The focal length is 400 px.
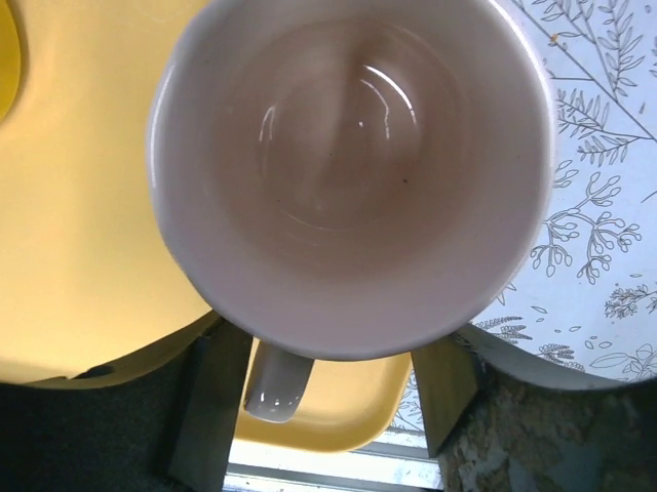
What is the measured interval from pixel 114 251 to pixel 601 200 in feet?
0.731

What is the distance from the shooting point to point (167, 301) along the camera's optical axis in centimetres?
18.8

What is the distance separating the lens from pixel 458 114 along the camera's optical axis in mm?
112

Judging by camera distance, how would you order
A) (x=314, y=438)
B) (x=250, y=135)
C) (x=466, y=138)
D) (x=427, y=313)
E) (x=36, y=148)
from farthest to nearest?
(x=314, y=438), (x=36, y=148), (x=250, y=135), (x=466, y=138), (x=427, y=313)

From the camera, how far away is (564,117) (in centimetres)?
17.0

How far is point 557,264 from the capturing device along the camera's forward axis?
19.3cm

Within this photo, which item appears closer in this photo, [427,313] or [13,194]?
[427,313]

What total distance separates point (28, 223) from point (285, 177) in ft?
0.389

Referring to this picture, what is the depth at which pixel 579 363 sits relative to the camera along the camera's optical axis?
213 mm

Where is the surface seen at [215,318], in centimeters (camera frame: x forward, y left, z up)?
(11.2, 3.3, -1.9)

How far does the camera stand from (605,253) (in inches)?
7.58

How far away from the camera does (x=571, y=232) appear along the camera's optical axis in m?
0.188

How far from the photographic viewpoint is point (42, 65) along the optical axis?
15.3 centimetres

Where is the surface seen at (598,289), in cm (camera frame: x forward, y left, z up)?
(19.9, -13.3, -1.9)

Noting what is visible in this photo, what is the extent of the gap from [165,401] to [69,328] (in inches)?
5.93

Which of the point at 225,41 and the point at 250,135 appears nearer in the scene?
the point at 225,41

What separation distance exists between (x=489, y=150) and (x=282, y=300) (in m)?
0.062
